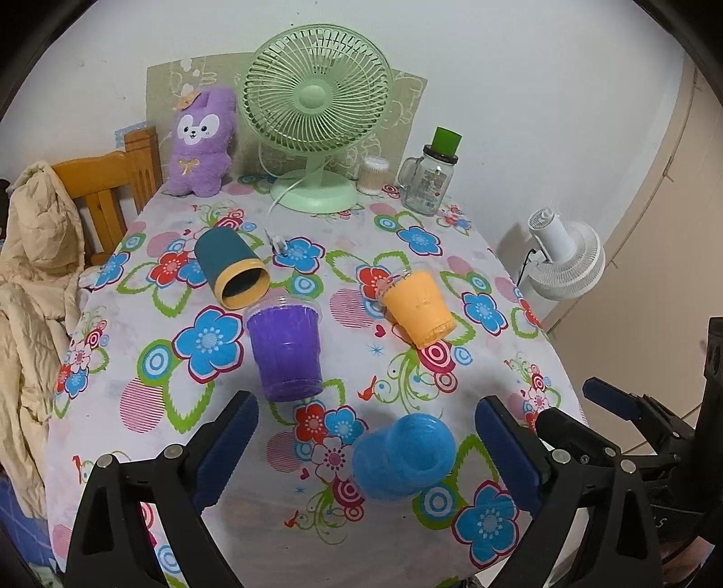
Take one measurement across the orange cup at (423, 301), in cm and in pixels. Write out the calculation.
Actual span ≈ 6.0 cm
Endpoints: (396, 320), (440, 291)
Span in the image = √((440 − 396)² + (320 − 291)²) = 53 px
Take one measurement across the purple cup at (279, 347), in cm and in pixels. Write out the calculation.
Actual span ≈ 6.0 cm
Endpoints: (252, 348), (320, 347)
Span in the image = √((320 − 252)² + (348 − 347)²) = 68 px
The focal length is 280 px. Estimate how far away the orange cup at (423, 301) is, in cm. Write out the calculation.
Depth = focal length × actual span / span in the image = 280 × 6.0 / 53 = 31.7 cm
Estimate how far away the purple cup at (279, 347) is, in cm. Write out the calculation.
Depth = focal length × actual span / span in the image = 280 × 6.0 / 68 = 24.7 cm
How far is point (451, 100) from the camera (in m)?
0.469
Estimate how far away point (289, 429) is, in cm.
23.2
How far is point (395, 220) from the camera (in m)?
0.508
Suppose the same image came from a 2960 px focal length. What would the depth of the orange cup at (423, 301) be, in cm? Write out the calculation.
Depth = focal length × actual span / span in the image = 2960 × 6.0 / 53 = 335.1 cm
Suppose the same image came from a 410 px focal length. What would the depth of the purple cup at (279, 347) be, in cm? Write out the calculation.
Depth = focal length × actual span / span in the image = 410 × 6.0 / 68 = 36.2 cm
